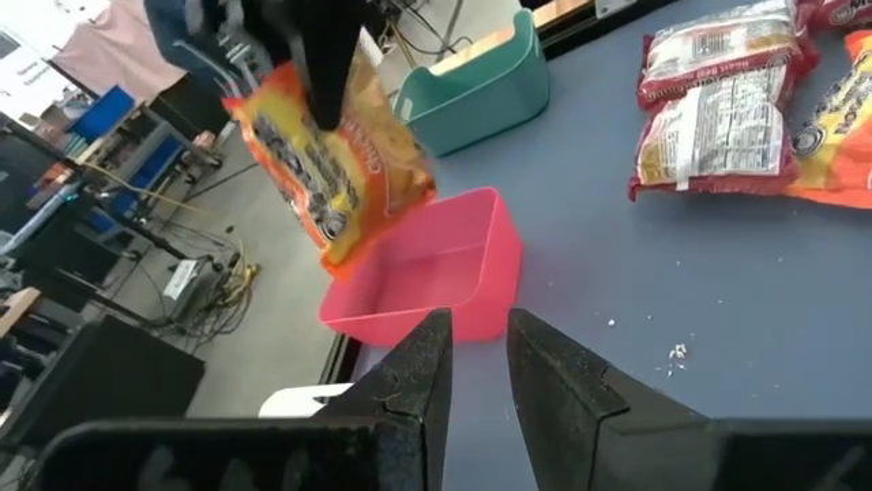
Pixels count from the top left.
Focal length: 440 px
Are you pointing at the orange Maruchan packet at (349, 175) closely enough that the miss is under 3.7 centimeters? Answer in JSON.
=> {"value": false}
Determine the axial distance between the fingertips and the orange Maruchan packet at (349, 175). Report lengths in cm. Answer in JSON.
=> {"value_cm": 19.7}
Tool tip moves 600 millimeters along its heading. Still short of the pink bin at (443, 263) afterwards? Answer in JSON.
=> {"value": false}
